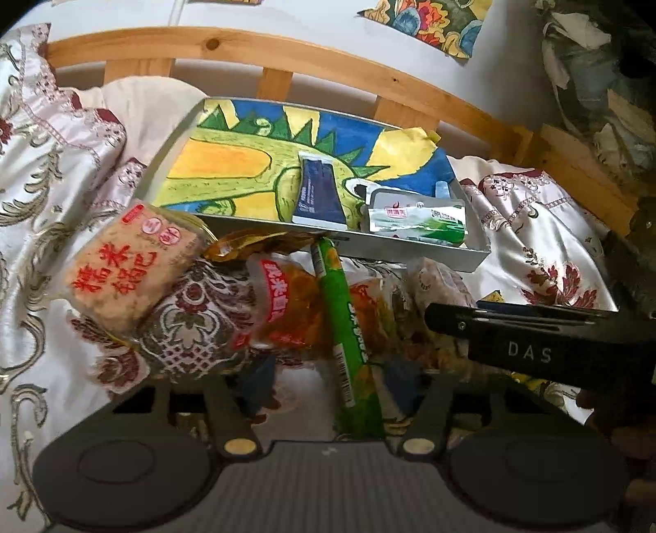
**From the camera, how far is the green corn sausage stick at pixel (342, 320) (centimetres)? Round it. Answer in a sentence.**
Seen from the camera, the green corn sausage stick at pixel (342, 320) lies at a depth of 17 centimetres.

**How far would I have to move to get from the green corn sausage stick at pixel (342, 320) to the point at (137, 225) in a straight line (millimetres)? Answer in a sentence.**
Going straight from the green corn sausage stick at pixel (342, 320) to the point at (137, 225) covers 160 millimetres.

